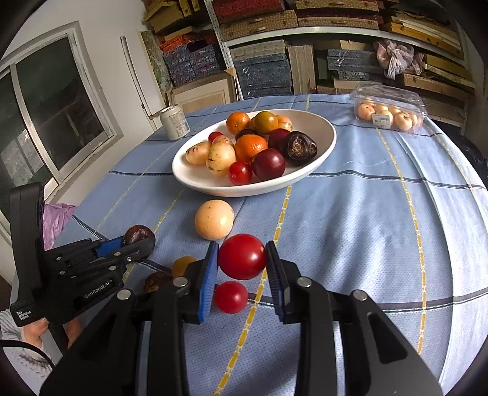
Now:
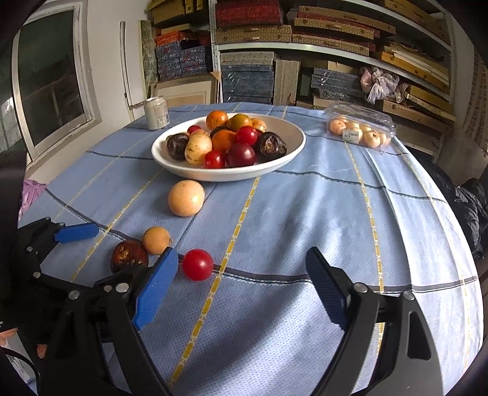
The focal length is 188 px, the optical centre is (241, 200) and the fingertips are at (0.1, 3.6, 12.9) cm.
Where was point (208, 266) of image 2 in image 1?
[243, 298]
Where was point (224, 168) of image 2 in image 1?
[251, 182]
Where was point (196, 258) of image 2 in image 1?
[230, 290]
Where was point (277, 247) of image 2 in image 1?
[316, 268]
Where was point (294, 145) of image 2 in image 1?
[325, 143]
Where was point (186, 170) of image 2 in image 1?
[211, 189]
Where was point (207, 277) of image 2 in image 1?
[242, 309]
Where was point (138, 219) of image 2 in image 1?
[167, 245]
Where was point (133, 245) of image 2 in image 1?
[163, 278]
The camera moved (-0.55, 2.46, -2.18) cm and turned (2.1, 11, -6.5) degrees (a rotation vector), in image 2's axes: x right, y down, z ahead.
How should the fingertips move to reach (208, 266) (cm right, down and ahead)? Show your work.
Match in image 1: (243, 298)
Lens distortion: too large to triangulate
Depth by eye ~ 14.2 cm
Right of the camera ~ -2.6 cm
Down from the camera ~ 5.3 cm
From the fingertips = (right, down, depth) - fingertips = (-2.6, 5.3, 14.2) - (0.1, 3.6, 12.9) = (-2.7, 1.7, 1.3) cm
Would closing now pinch that exact spot? no
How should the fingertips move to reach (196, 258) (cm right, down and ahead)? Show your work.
Match in image 1: (230, 290)
Lens distortion: too large to triangulate
Depth by eye ~ 14.2 cm
Right of the camera ~ -3.5 cm
Down from the camera ~ 4.6 cm
From the fingertips = (right, down, depth) - fingertips = (-3.5, 4.6, 14.2) - (0.1, 3.6, 12.9) = (-3.6, 1.0, 1.3) cm
Would closing now pinch that exact spot? maybe
